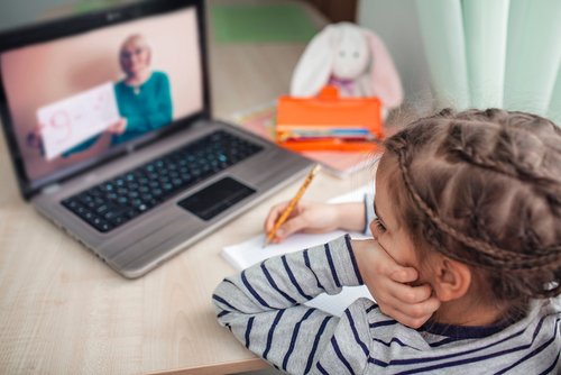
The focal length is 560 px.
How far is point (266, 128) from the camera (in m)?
0.98
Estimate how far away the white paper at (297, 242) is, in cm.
74.8
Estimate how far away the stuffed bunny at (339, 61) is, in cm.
108.8
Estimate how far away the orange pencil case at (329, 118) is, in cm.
101.6
